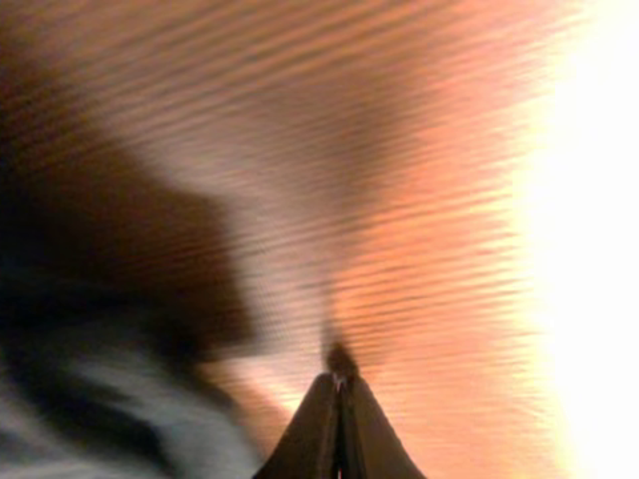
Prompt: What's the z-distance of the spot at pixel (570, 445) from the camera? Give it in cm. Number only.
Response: 9.9

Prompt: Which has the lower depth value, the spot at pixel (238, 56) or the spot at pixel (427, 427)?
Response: spot at pixel (238, 56)

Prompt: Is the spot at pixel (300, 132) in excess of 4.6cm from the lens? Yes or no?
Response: Yes

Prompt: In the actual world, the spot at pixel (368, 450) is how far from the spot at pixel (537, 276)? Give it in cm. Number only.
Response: 4.1

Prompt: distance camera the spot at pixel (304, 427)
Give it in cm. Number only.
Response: 6.8

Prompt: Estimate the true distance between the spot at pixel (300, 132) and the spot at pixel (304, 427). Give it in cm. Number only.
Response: 4.6

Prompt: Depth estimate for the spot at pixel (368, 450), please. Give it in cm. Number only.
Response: 6.0

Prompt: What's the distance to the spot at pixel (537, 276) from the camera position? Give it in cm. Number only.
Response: 7.3

